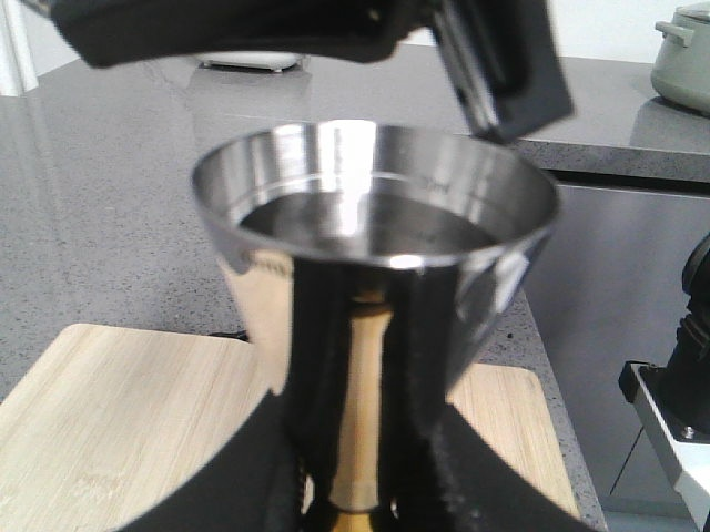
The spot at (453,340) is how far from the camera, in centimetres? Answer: 6.3 centimetres
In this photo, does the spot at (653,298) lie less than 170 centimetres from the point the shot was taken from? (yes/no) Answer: Yes
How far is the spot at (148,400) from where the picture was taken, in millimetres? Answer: 283 millimetres
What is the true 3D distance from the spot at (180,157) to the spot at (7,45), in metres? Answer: 0.333 metres
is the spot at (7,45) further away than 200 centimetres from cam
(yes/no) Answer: No
